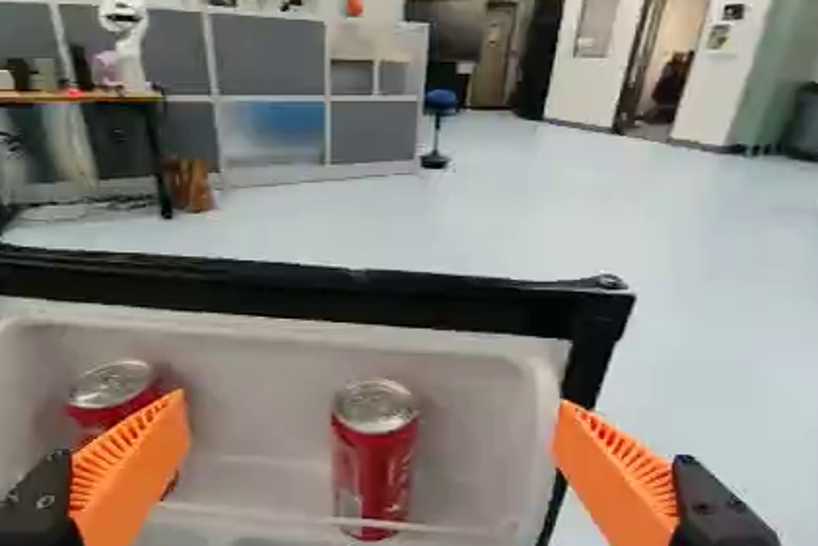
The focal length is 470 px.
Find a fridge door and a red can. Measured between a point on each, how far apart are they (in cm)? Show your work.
Fridge door: at (317, 288), depth ≈ 30.0 cm
Red can: at (375, 461), depth ≈ 29.1 cm
Difference across the image ≈ 11.5 cm
Depth difference = 30.0 - 29.1 = 0.9 cm
Straight-line distance = √(difference across the image² + depth difference²) = √(11.5² + 0.9²) = 11.5 cm
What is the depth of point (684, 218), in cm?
343.9
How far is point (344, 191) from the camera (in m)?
3.75
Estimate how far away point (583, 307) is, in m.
0.29
